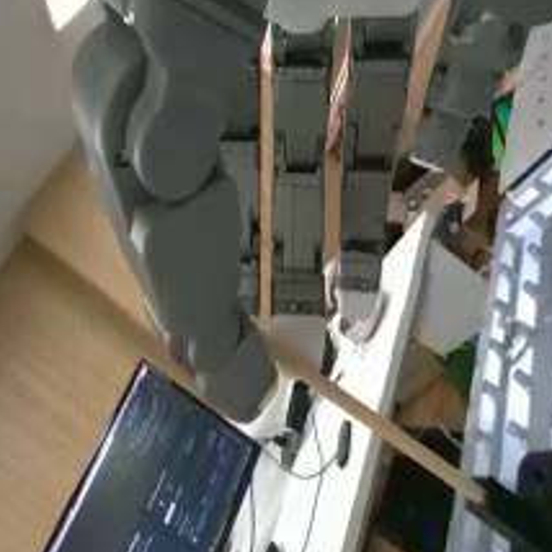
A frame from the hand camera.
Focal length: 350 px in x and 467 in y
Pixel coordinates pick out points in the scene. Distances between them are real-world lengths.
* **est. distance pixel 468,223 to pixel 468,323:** 142.6 cm.
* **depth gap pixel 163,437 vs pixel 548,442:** 62.5 cm.
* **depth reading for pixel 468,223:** 188.3 cm.
